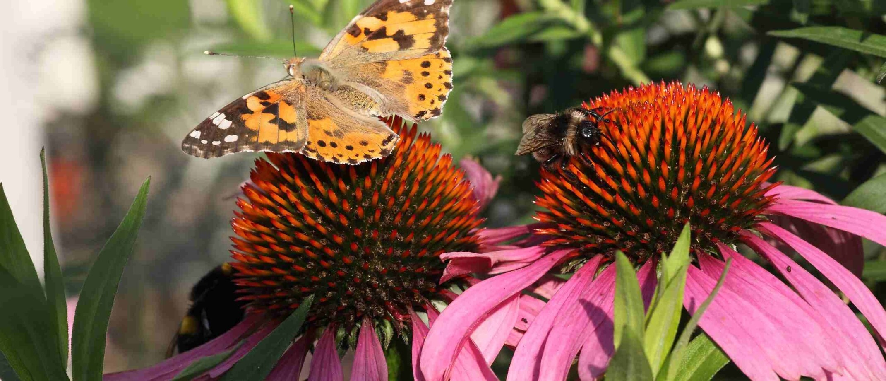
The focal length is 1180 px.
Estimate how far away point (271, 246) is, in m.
0.184
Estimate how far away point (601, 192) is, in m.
0.175
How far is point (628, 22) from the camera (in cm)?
23.3
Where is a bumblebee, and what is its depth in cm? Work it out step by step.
Pixel: (561, 134)
Opposite edges: (517, 146), (611, 121)
Span in the image = √((611 − 517)² + (146 − 121)²) = 97 px
Actual span ≈ 1.5 cm
Distance from the camera = focal length × actual span / span in the image = 1180 × 1.5 / 97 = 18.2 cm
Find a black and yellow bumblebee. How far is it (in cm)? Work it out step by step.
Pixel: (209, 310)
Opposite edges: (169, 356), (233, 268)
Span in the image = √((233 − 169)² + (356 − 268)²) = 109 px
Actual span ≈ 1.9 cm
Distance from the camera = focal length × actual span / span in the image = 1180 × 1.9 / 109 = 20.6 cm
